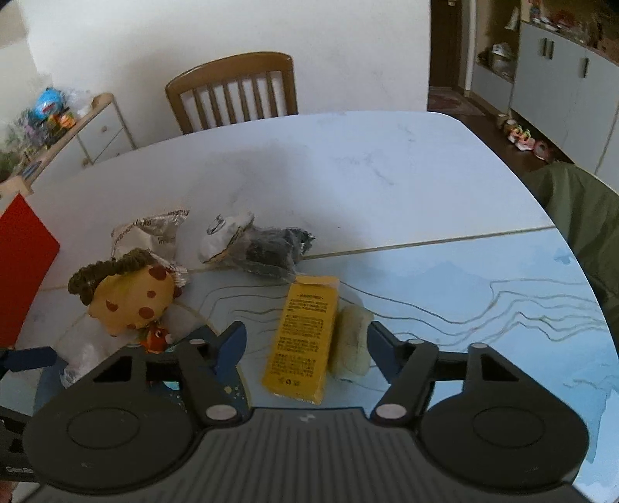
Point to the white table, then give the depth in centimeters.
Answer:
(368, 163), 31.7 centimeters

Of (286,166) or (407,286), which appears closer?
(407,286)

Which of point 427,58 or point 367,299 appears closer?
point 367,299

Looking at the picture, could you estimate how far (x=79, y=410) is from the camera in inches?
1.75

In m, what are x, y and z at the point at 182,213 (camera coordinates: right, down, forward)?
(-0.123, -0.046, 0.264)

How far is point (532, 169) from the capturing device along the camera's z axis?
142.2 cm

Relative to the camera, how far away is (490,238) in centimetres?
23.1

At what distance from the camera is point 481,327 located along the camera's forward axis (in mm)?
182

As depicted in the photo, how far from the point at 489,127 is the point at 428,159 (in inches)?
85.14

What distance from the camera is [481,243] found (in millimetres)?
229

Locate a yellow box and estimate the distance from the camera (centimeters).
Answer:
(304,341), 14.8 centimeters

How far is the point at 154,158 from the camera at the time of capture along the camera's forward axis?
0.402m

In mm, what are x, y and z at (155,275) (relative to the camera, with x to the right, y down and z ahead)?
(-110, 11, 191)

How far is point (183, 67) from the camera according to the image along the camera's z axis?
82.9cm

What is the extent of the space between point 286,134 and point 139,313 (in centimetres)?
30.8

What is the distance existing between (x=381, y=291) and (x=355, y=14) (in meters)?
1.027

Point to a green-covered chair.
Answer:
(580, 217)

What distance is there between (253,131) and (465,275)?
0.349 metres

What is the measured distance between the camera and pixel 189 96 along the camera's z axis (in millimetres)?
845

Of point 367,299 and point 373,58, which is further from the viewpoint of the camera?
point 373,58
